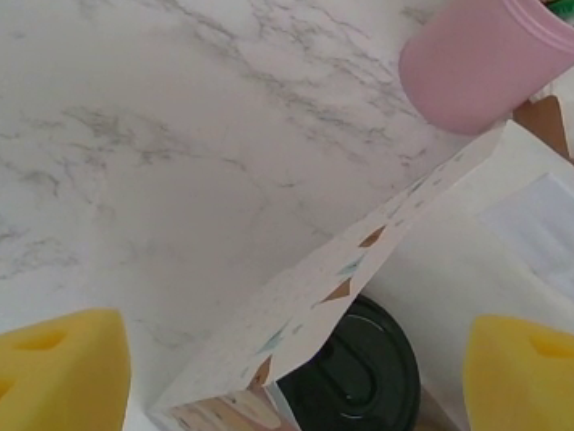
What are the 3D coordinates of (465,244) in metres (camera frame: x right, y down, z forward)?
(0.072, 0.011, 0.256)

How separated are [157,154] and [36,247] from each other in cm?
10.1

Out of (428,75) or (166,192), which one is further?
(428,75)

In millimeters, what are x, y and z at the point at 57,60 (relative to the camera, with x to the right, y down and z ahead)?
(-164, -110, 439)

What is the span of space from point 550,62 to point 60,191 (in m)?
0.345

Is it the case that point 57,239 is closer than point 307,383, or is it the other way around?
point 307,383

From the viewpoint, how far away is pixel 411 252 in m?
0.282

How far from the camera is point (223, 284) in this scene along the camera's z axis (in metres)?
0.430

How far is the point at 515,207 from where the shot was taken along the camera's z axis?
0.733ft

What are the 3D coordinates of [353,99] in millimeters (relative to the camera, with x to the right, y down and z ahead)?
(55, -96, 513)

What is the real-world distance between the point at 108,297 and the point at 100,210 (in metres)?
0.058

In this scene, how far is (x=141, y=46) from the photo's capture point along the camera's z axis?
46.5 centimetres

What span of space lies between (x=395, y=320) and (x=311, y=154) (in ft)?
0.608

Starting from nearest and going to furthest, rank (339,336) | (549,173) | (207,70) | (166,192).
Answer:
(549,173), (339,336), (166,192), (207,70)

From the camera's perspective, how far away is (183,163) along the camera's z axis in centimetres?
44.7

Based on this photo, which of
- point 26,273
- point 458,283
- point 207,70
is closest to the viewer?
point 458,283

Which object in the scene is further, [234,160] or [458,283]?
[234,160]

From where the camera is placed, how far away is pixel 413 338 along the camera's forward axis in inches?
13.17

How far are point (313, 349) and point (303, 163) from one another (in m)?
0.324

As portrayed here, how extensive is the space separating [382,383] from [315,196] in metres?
0.191

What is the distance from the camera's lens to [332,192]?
0.479 m

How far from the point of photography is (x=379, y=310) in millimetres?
324

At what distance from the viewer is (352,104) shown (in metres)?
0.511
